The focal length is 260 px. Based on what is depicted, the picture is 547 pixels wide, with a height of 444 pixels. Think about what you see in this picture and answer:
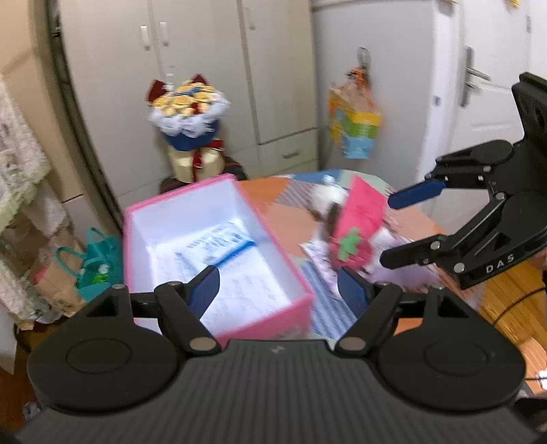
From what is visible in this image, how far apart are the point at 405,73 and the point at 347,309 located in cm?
74.4

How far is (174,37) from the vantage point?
731 mm

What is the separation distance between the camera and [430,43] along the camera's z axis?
521 millimetres

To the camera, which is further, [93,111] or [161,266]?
[93,111]

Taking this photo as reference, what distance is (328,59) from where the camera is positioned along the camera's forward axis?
1.009 meters

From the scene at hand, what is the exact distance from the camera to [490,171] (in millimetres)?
148

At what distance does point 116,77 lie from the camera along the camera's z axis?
705mm

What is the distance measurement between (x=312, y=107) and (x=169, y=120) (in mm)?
768

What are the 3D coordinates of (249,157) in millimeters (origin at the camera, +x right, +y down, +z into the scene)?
(-127, -253, 1182)

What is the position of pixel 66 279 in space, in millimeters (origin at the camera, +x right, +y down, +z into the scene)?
(-866, 286, 759)

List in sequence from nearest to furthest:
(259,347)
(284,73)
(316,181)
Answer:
(259,347) < (316,181) < (284,73)

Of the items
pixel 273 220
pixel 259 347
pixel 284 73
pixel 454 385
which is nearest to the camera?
pixel 454 385

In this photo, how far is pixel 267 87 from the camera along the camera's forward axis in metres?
1.034

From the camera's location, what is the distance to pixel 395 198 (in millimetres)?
223

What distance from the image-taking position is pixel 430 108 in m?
0.636

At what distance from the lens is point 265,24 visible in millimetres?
858

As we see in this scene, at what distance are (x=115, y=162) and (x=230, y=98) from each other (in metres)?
0.544

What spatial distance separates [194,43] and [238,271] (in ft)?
2.822

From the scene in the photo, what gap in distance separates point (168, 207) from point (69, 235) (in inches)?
35.20

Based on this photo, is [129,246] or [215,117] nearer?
[129,246]

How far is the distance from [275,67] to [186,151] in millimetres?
559

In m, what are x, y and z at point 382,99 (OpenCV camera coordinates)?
(0.388, -0.408, 0.812)

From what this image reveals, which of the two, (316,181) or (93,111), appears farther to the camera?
(93,111)
